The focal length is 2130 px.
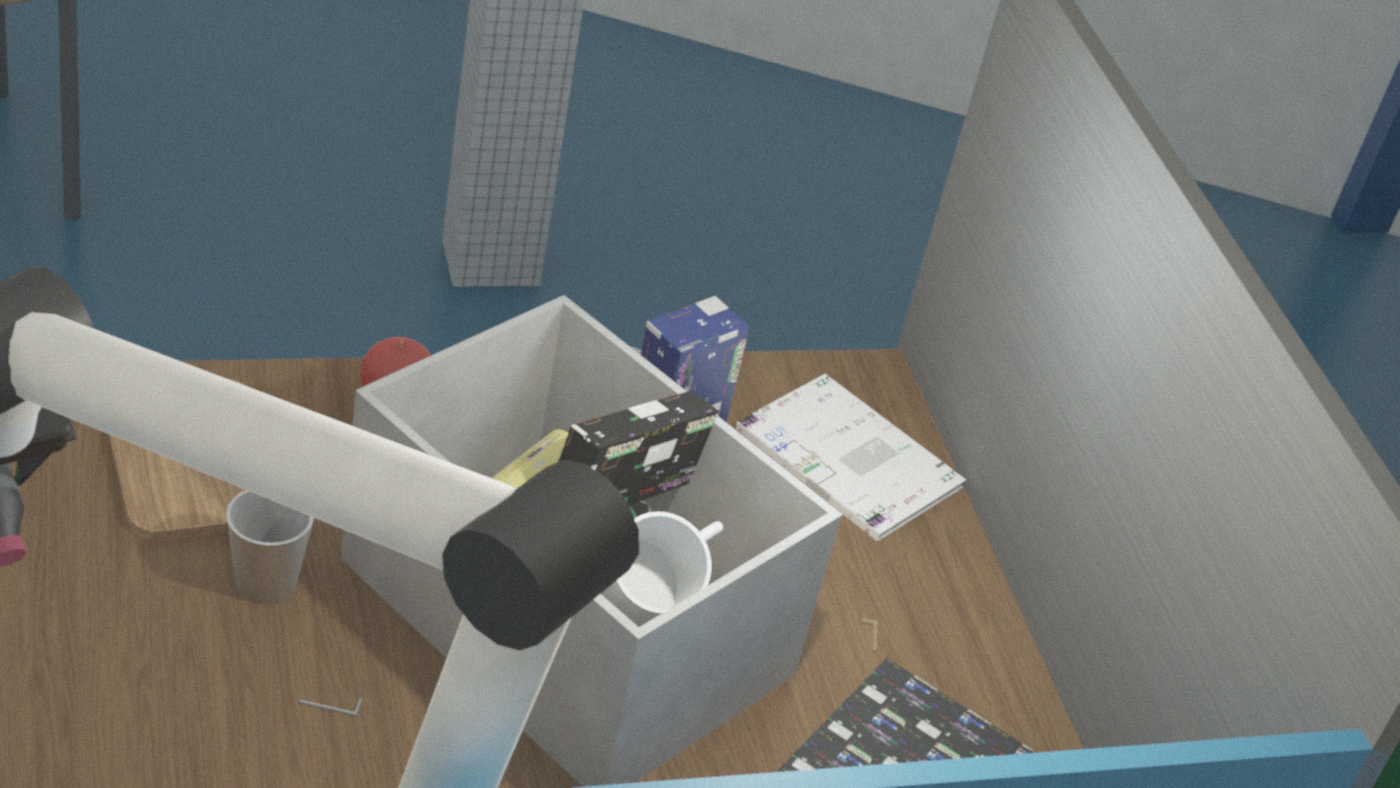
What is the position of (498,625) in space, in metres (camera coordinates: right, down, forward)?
(-0.129, 0.148, 1.359)

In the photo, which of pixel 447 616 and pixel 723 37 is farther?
pixel 723 37

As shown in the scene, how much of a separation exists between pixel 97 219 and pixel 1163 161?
7.202ft

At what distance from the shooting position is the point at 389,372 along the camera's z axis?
2.227 meters

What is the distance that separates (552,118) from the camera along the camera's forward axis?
11.188 feet

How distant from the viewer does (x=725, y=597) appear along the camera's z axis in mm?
1862

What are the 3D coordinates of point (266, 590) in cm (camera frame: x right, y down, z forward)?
(-41.1, 18.6, 201.8)

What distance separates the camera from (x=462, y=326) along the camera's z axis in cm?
352.1

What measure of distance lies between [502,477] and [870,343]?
1.800m

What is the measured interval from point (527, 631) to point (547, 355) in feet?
2.698

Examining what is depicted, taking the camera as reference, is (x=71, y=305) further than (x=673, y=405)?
No

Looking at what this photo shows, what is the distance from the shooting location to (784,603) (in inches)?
77.30

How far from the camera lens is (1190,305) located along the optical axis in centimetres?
185.8

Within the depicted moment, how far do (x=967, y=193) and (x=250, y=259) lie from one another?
1623mm

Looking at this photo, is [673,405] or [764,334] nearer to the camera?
[673,405]

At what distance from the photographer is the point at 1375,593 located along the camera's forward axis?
5.254 ft

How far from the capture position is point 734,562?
6.788 ft
